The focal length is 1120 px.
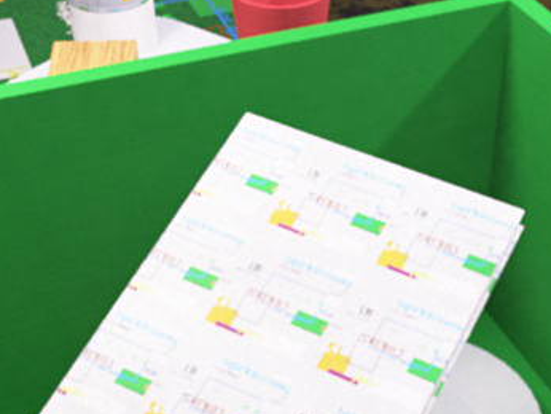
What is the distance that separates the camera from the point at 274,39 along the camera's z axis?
57.8cm

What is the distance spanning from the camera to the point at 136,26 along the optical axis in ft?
2.684

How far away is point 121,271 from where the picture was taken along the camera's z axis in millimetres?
617

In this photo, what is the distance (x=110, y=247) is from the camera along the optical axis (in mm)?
605

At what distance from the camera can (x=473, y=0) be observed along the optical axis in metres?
0.611

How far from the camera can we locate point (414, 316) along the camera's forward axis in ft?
1.480

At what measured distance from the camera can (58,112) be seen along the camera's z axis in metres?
0.550

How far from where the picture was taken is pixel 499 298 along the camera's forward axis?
2.316 feet
